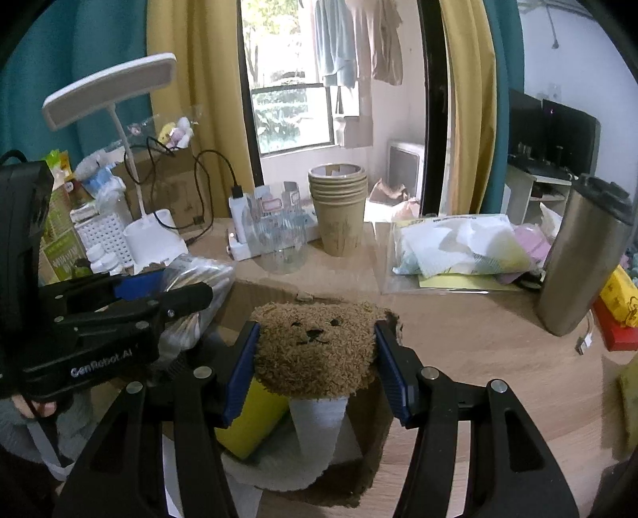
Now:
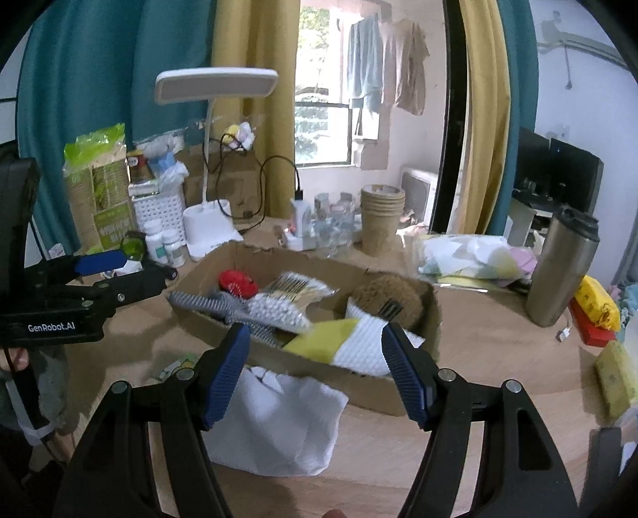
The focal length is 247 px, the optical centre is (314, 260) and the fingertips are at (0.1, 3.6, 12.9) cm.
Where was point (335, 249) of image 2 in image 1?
[282, 254]
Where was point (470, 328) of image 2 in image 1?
[464, 353]
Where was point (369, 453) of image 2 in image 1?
out of view
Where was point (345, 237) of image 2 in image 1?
[291, 238]
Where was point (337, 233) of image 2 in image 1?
[281, 233]
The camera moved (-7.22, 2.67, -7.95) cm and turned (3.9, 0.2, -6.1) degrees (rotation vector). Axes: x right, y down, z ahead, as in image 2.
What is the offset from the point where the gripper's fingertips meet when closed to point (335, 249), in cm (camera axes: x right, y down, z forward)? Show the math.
In image 1: (282, 254)
Lens distortion: small
Corrected for the turn = (282, 254) rotated by (-3.9, -0.2, 6.1) degrees = (281, 267)
Shift in x = 281 - 335 = -54 px
Pixels from centre = 281 - 314 = -33 px
Depth = (focal length · move right - pixels from centre · move ahead) / shift = (247 · (-7.22) - (-33) · (-7.95)) / (-54) = (-1783.34 - 262.35) / (-54) = -2045.69 / (-54) = 37.9 cm
Right of the camera = (x - centre x) · depth / focal length = (335 - 314) · 37.9 / 247 = 3.2 cm
Down from the camera = (y - centre y) · depth / focal length = (249 - 260) · 37.9 / 247 = -1.7 cm
From the fingertips = (right, down, depth) - fingertips = (3.2, -1.7, 37.9) - (0.1, 3.6, 12.9) = (3.1, -5.3, 25.0) cm
Between the fingers? no
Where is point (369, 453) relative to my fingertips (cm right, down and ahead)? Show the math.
In image 1: out of view, so can't triangulate
Estimated depth ≈ 15.2 cm
Right of the camera ≈ 4.4 cm
Down from the camera ≈ 15.7 cm
From the fingertips = (right, down, depth) - fingertips = (4.4, 15.7, 15.2) - (0.1, 3.6, 12.9) = (4.3, 12.1, 2.3) cm
Between the fingers? no
